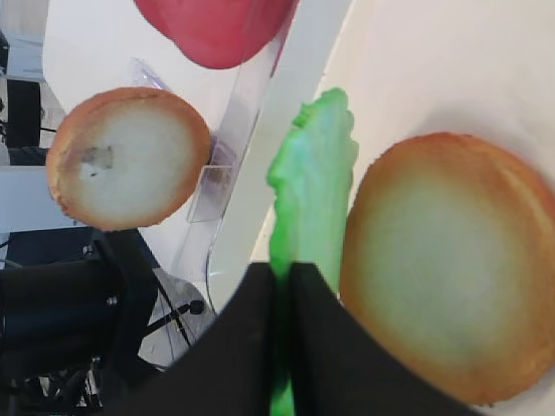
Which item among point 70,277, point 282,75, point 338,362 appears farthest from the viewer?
point 70,277

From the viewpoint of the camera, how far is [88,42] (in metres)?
0.496

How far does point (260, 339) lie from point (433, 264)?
0.386 feet

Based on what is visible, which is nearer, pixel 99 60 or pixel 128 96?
pixel 128 96

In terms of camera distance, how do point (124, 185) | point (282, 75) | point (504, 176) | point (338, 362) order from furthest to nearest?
point (124, 185) > point (282, 75) > point (504, 176) > point (338, 362)

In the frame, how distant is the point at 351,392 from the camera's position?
65mm

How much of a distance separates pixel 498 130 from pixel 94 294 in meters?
0.361

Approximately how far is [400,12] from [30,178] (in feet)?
2.670

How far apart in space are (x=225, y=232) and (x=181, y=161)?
57mm

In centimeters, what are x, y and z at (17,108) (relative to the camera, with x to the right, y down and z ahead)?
(-119.2, -46.0, 227.5)

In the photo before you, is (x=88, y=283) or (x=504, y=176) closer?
(x=504, y=176)

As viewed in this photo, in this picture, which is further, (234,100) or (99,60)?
(99,60)

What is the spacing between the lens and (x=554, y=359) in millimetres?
159

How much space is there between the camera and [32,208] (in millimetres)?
894

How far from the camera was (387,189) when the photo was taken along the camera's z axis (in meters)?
0.198

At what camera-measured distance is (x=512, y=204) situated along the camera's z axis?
16.1 cm

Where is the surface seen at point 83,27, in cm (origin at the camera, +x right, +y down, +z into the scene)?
(-19.8, -18.5, 50.3)

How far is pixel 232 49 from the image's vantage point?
0.793 feet

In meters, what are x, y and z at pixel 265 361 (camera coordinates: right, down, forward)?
(-0.002, 0.027, 0.086)

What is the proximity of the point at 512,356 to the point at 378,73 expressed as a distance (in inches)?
5.00

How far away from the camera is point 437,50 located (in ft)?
0.643

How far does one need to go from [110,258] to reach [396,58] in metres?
0.330

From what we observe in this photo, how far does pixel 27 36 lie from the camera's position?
1036 mm
